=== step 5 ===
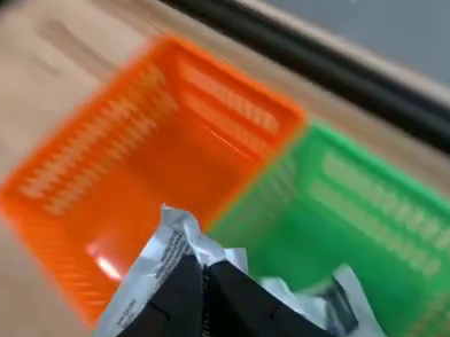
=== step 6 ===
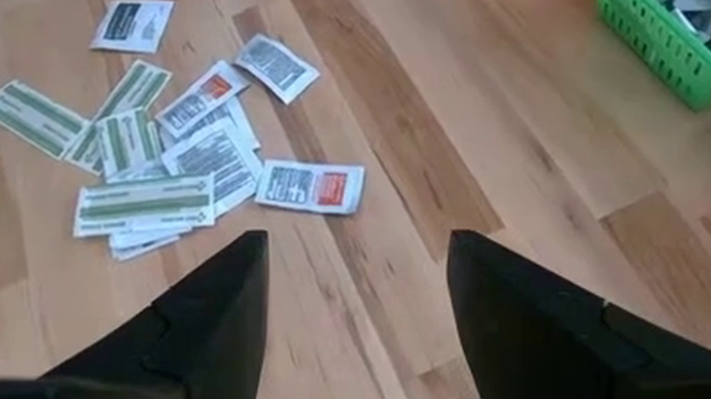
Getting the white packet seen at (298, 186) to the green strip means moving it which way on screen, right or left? left
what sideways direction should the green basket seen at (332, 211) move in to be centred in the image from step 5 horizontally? left
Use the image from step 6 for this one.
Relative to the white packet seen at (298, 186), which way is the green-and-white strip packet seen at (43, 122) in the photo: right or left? left
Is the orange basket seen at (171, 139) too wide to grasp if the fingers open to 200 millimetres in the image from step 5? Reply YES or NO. NO.
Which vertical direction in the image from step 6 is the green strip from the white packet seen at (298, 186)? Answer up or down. up
